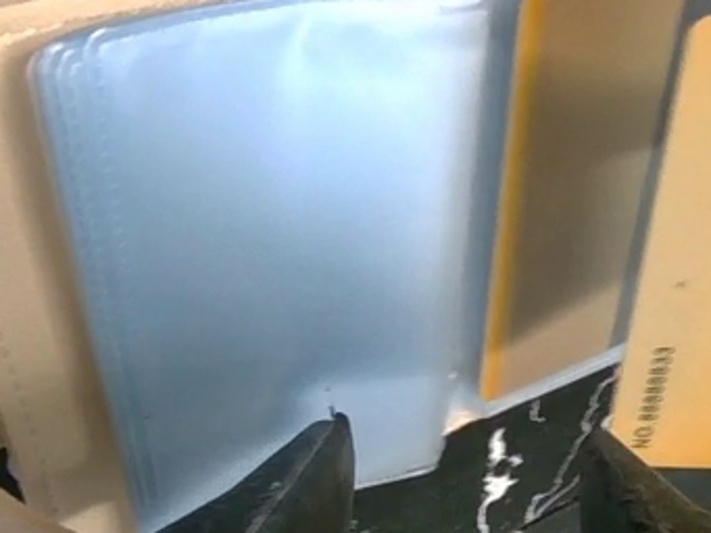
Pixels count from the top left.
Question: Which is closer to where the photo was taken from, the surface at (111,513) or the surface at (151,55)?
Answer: surface at (151,55)

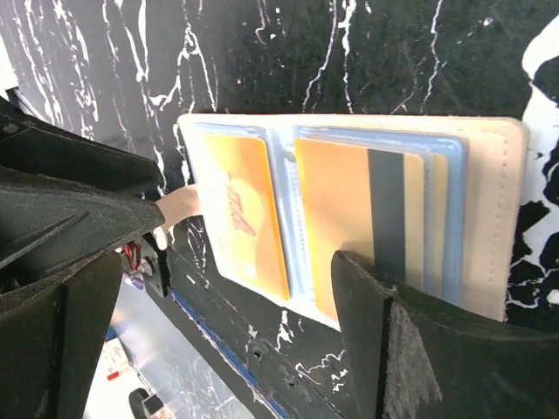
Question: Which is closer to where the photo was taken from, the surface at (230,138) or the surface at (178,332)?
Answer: surface at (230,138)

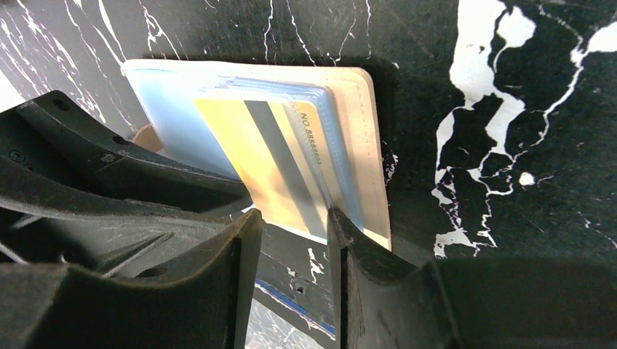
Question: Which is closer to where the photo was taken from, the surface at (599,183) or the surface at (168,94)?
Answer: surface at (599,183)

